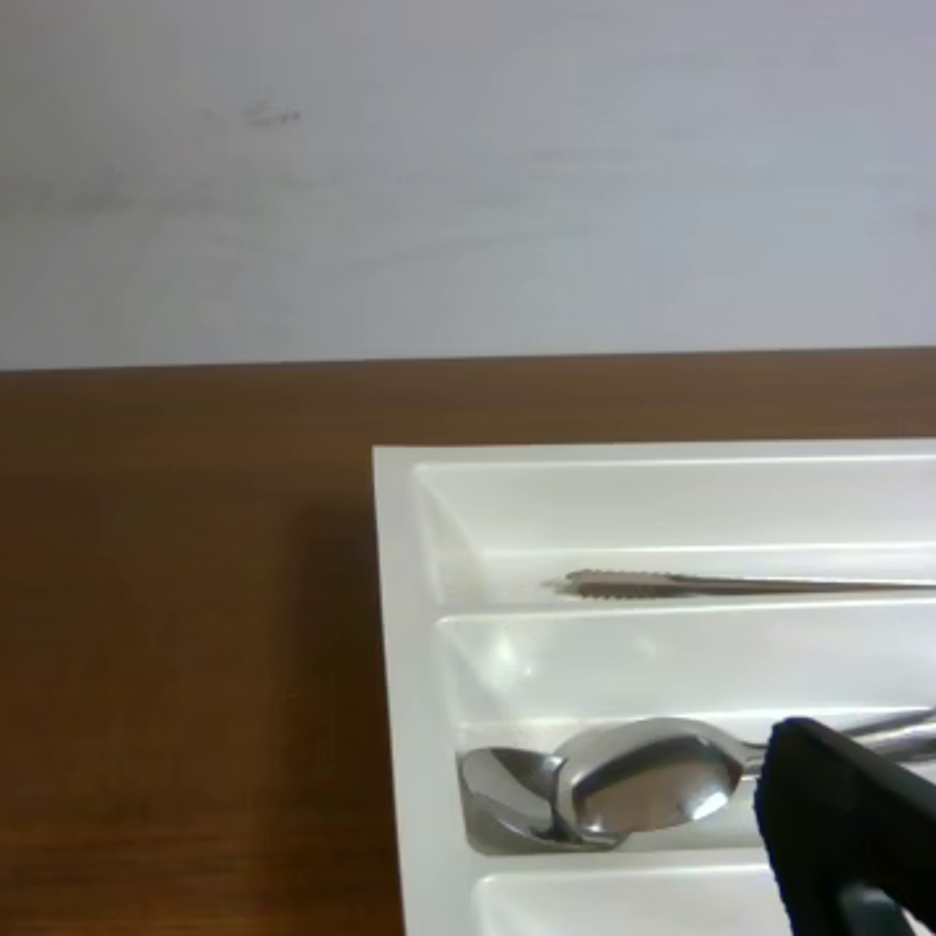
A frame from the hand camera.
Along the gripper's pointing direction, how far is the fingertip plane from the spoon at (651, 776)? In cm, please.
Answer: ~14.6 centimeters.
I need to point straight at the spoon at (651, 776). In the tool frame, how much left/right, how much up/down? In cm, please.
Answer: 10.0 centimeters to the right, 15.2 centimeters down.
